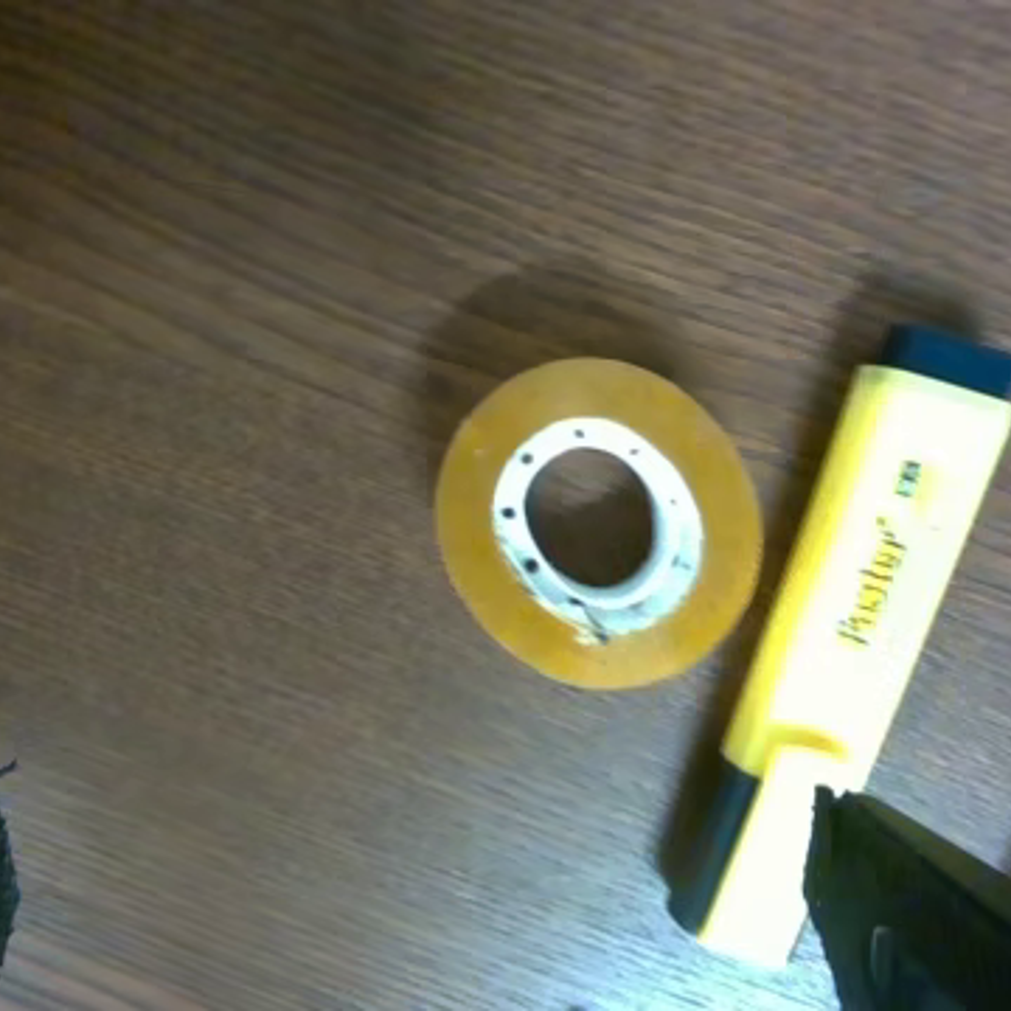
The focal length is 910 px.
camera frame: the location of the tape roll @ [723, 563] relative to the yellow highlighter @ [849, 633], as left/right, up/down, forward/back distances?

24 mm left, 13 mm up, 4 mm back

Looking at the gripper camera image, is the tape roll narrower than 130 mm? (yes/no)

yes

